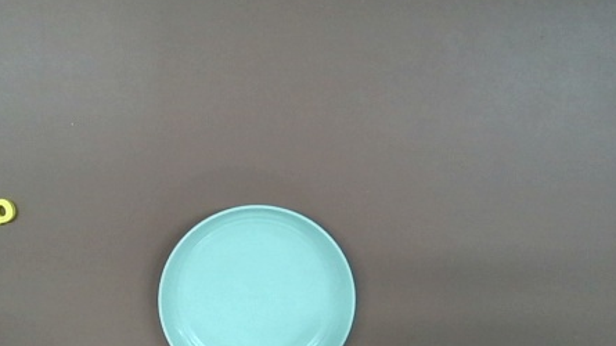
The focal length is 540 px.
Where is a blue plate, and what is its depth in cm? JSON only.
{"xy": [258, 287], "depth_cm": 56.1}
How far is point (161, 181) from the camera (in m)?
0.546
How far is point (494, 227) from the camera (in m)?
0.554
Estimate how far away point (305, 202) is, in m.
0.550
